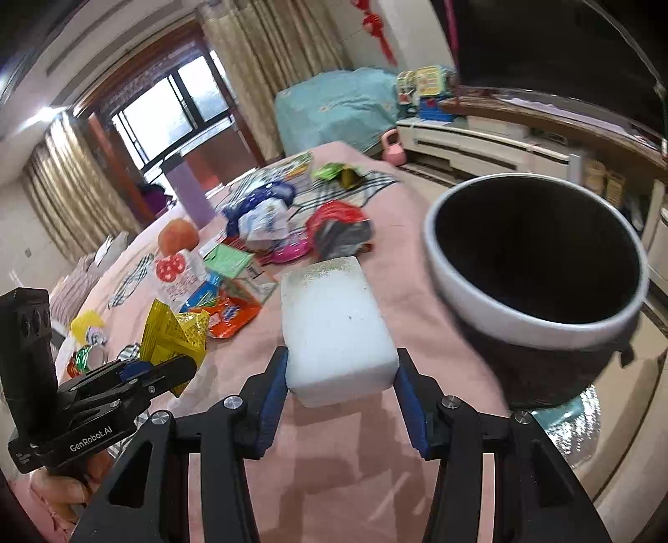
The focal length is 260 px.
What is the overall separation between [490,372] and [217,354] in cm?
22.8

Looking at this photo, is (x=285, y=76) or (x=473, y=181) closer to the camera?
(x=473, y=181)

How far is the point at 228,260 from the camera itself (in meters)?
0.254

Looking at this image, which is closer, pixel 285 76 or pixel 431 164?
pixel 431 164

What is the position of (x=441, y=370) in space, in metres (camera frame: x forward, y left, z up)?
(0.139, -0.061, -0.049)

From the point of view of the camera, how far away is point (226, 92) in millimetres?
1760

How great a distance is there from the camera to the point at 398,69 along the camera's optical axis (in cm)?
130.3

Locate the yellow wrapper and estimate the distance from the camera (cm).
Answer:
(173, 334), 14.7 cm

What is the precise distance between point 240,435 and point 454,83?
1.646m

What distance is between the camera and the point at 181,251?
298mm

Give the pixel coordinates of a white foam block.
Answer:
[334, 330]

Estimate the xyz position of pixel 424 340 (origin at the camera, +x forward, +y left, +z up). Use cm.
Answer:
(15.4, -5.4, -3.4)

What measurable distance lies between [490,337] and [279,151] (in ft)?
8.366

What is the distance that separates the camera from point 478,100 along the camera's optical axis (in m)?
0.843

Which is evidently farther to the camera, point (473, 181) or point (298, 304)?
point (473, 181)

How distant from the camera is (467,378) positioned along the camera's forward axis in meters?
0.130

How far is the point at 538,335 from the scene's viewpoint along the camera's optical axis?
0.344 feet

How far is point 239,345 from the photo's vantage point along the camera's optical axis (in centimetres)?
21.9

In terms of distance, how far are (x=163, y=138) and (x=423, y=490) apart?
4.324 meters

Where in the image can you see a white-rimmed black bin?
(539, 259)
